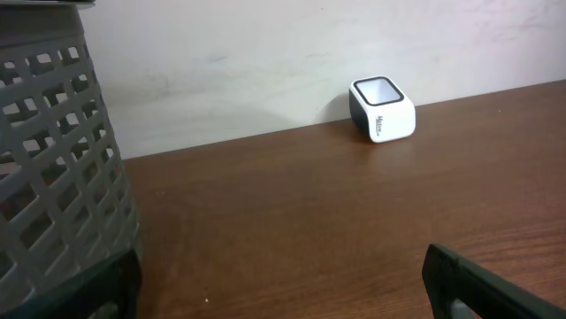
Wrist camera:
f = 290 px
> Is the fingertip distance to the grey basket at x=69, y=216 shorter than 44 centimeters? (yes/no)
Yes.
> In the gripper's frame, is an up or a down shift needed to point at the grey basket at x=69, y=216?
Down.
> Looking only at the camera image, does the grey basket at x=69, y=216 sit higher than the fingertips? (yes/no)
Yes.
